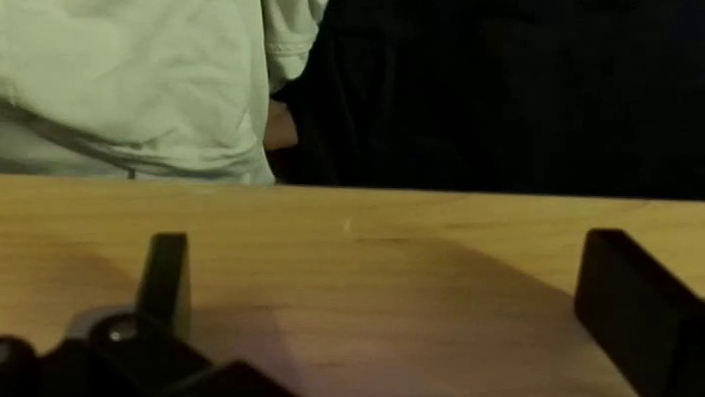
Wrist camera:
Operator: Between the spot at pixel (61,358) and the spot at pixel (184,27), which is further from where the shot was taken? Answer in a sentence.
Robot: The spot at pixel (184,27) is more distant.
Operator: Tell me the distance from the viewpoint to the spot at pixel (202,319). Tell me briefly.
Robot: 16.2 cm from the camera.
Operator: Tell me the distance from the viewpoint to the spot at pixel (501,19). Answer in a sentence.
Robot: Its depth is about 31.6 cm.
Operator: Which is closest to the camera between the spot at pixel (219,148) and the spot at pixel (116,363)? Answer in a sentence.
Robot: The spot at pixel (116,363) is in front.
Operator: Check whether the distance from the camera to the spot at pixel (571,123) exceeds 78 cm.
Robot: no
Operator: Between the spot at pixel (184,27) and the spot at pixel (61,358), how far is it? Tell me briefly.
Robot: Looks like 20.3 cm.
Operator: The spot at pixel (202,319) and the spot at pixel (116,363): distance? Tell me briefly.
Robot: 6.0 cm or so.
